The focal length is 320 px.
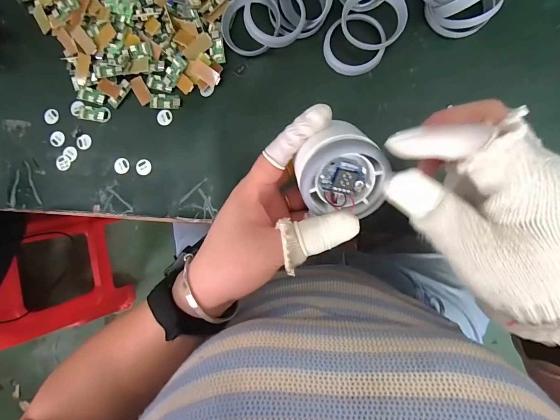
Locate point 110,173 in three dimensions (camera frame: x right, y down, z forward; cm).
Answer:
(-18.3, -4.0, 33.3)

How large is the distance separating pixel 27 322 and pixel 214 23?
2.679ft

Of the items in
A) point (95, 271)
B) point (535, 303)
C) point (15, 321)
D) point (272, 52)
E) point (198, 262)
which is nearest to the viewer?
point (535, 303)

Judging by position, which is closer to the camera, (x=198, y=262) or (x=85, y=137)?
(x=198, y=262)

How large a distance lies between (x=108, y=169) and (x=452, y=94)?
1.191 ft

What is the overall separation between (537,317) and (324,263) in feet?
0.788

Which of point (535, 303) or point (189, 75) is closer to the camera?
point (535, 303)

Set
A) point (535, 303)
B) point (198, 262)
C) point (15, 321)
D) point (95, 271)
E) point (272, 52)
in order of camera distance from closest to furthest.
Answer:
point (535, 303)
point (198, 262)
point (272, 52)
point (15, 321)
point (95, 271)

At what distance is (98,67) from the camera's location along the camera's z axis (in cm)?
32.6

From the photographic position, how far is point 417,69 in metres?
0.322

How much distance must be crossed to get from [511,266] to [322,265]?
0.801ft

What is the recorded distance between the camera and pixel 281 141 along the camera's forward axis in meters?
0.223

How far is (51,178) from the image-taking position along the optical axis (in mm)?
338

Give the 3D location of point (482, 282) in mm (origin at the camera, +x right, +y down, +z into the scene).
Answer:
(110, 39, 188)

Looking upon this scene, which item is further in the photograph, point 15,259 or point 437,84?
point 15,259

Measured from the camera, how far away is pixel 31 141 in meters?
0.344

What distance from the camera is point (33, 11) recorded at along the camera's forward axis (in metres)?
0.342

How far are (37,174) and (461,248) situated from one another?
406 mm

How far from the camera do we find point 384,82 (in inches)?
12.65

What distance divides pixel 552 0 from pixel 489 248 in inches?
11.84

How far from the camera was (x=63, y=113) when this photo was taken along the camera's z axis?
1.123ft

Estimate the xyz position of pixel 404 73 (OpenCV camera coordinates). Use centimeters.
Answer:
(12.2, -13.7, 32.2)

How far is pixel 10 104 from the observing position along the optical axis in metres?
0.345
